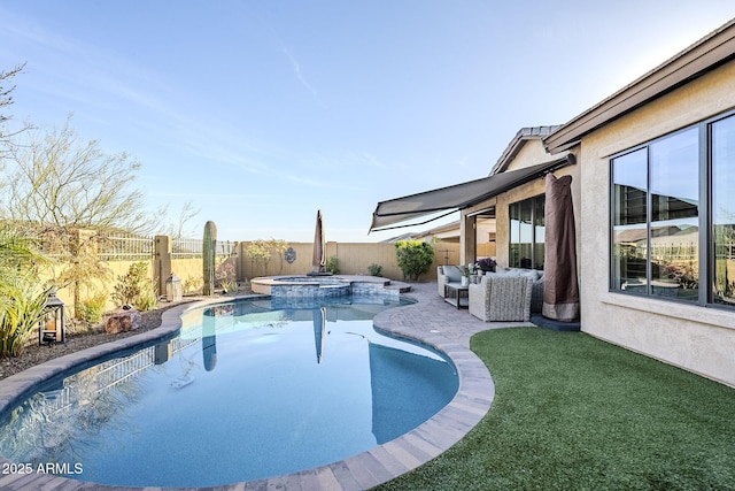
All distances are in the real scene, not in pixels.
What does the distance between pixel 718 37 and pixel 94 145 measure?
47.9ft

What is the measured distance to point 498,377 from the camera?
4949 millimetres

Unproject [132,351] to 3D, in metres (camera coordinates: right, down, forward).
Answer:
(-5.17, 2.32, 7.46)

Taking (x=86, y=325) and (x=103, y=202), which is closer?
(x=86, y=325)

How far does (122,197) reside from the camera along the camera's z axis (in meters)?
11.9

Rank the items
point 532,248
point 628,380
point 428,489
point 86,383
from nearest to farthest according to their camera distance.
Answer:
point 428,489, point 628,380, point 86,383, point 532,248

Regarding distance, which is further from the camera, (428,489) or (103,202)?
(103,202)

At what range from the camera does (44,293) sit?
698 cm

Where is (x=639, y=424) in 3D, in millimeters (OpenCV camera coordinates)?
(2809, 1853, 3506)

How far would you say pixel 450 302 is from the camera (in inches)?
464

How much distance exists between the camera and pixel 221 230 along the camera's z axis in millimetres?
18766

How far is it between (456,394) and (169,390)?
469 cm

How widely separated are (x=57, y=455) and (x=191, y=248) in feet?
46.5

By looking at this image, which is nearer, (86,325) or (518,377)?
(518,377)

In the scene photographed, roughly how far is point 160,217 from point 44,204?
4.02 meters

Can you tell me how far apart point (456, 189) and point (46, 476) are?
9101 millimetres

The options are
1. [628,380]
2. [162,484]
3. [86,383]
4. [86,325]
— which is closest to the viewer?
[162,484]

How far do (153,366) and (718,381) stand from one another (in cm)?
936

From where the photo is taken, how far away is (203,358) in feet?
24.4

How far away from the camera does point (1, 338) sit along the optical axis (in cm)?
608

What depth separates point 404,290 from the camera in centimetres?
1591

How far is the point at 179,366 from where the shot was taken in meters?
6.89

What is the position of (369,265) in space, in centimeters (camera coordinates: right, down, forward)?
(11, 124, 2161)
